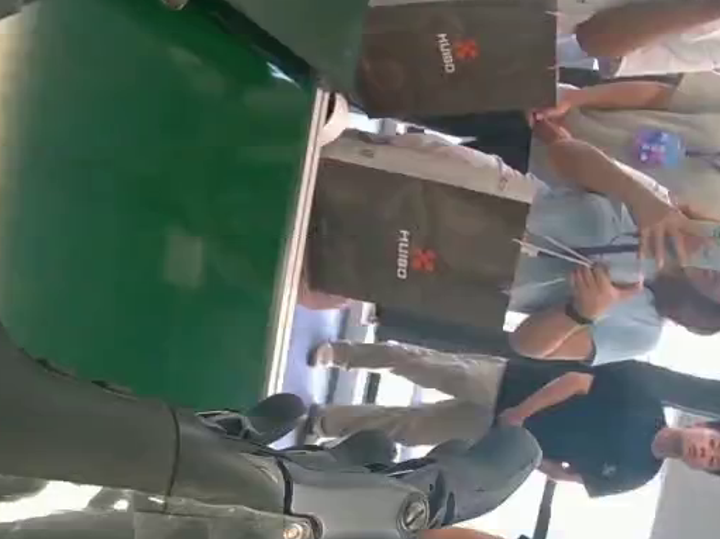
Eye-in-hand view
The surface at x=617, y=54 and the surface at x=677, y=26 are 0.098 meters apart.
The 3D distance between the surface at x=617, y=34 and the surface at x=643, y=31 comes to 0.040 meters.
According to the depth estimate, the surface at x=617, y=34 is 0.975 meters from the camera.
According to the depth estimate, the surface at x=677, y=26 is 0.915 meters from the camera.
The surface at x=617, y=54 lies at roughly 0.993 meters from the camera.
